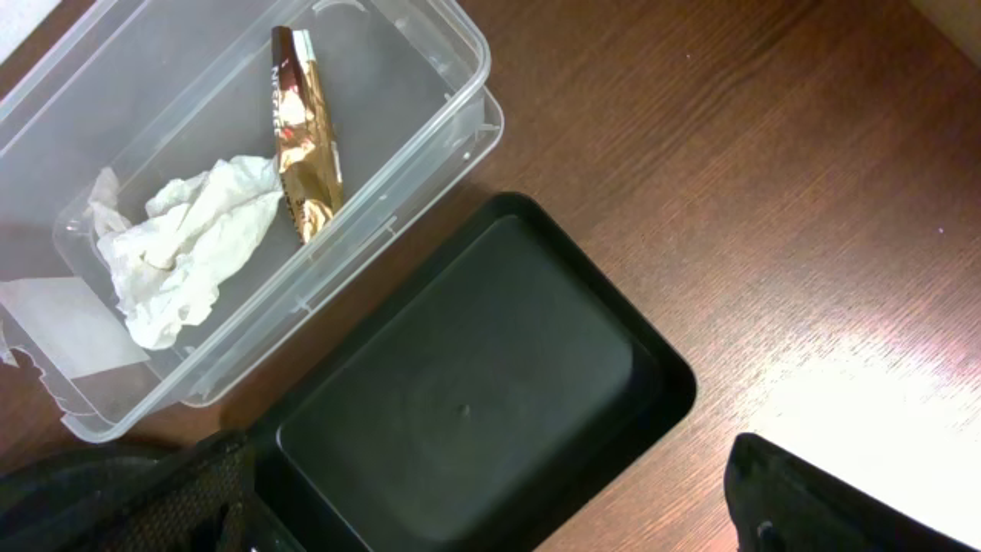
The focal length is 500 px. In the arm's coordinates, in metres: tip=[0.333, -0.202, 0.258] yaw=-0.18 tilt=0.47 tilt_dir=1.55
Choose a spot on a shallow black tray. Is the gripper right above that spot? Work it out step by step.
Shallow black tray: at (506, 384)
Where the gripper would land: (517, 336)
Error right in the picture: about -0.008 m
Error up in the picture: about -0.035 m
Picture right, in the arm's axes = (cos(yaw), sin(yaw)) = (cos(-0.18), sin(-0.18)) = (0.984, -0.179)
Picture up, in the arm's axes = (-sin(yaw), cos(yaw)) = (0.179, 0.984)
Move = error right * picture right + error up * picture up = -0.008 * (0.984, -0.179) + (-0.035) * (0.179, 0.984) = (-0.014, -0.033) m
Goal = tip + move = (0.333, -0.202) + (-0.014, -0.033) = (0.319, -0.235) m
Distance to move = sqrt((-0.014)^2 + (-0.033)^2) = 0.036 m
Lined up (within 0.02 m)? 0.036 >= 0.02, so no
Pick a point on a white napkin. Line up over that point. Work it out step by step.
White napkin: at (172, 255)
Where the gripper would land: (517, 336)
Error right in the picture: about -0.234 m
Error up in the picture: about 0.055 m
Picture right, in the arm's axes = (cos(yaw), sin(yaw)) = (cos(-0.18), sin(-0.18)) = (0.984, -0.179)
Picture up, in the arm's axes = (-sin(yaw), cos(yaw)) = (0.179, 0.984)
Move = error right * picture right + error up * picture up = -0.234 * (0.984, -0.179) + 0.055 * (0.179, 0.984) = (-0.220, 0.096) m
Goal = tip + move = (0.333, -0.202) + (-0.220, 0.096) = (0.113, -0.106) m
Distance to move = sqrt((-0.220)^2 + 0.096^2) = 0.240 m
Lined up to begin with (within 0.02 m)? 0.240 >= 0.02, so no
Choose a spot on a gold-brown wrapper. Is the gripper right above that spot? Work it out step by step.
Gold-brown wrapper: at (301, 114)
Where the gripper would land: (517, 336)
Error right in the picture: about -0.142 m
Error up in the picture: about 0.149 m
Picture right, in the arm's axes = (cos(yaw), sin(yaw)) = (cos(-0.18), sin(-0.18)) = (0.984, -0.179)
Picture up, in the arm's axes = (-sin(yaw), cos(yaw)) = (0.179, 0.984)
Move = error right * picture right + error up * picture up = -0.142 * (0.984, -0.179) + 0.149 * (0.179, 0.984) = (-0.113, 0.172) m
Goal = tip + move = (0.333, -0.202) + (-0.113, 0.172) = (0.220, -0.030) m
Distance to move = sqrt((-0.113)^2 + 0.172^2) = 0.206 m
Lined up (within 0.02 m)? 0.206 >= 0.02, so no
